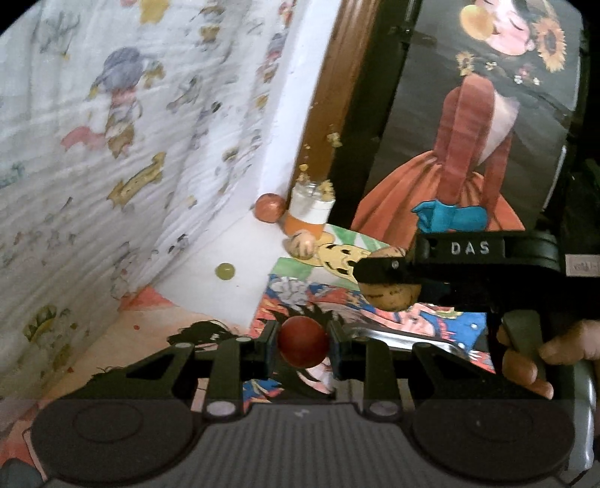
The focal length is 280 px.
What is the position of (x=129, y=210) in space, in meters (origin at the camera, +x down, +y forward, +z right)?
(-0.043, 0.203, -0.147)

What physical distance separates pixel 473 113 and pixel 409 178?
29.0cm

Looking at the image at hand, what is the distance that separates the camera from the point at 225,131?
324 mm

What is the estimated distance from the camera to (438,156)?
69.1cm

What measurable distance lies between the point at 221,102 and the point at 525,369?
0.40 meters

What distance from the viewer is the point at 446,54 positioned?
54.7 cm

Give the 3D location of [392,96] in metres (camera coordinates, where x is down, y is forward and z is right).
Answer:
(-0.456, 0.650, 0.255)

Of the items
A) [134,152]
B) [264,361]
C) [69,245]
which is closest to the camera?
[264,361]

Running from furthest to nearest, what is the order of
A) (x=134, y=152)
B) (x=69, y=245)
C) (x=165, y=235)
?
(x=165, y=235)
(x=134, y=152)
(x=69, y=245)

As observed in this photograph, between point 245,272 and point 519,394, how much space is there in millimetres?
388

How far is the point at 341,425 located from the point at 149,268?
0.933 ft

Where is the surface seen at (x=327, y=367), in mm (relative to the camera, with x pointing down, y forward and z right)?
(120, 294, 30)

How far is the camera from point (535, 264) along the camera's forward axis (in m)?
0.10

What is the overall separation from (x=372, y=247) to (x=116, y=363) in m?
0.53

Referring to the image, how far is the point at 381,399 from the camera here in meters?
0.06

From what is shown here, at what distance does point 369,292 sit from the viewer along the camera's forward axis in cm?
21.4

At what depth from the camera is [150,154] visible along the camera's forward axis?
0.659 ft

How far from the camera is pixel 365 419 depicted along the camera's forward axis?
0.06 metres

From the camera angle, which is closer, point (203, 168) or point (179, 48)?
point (179, 48)

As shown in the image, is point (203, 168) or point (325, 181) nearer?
point (203, 168)

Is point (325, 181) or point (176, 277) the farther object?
point (325, 181)

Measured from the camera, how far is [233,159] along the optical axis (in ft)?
1.17

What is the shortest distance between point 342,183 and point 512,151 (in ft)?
1.82
